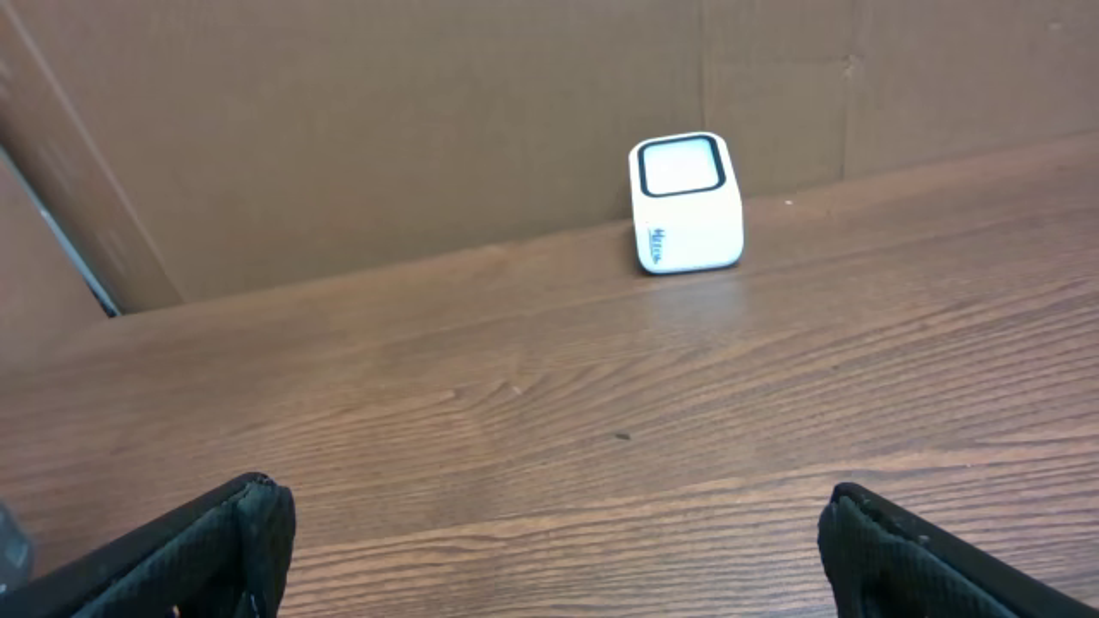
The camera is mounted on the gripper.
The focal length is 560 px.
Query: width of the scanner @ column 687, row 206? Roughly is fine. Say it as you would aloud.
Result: nine centimetres
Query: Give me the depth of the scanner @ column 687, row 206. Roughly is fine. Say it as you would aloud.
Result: forty-seven centimetres
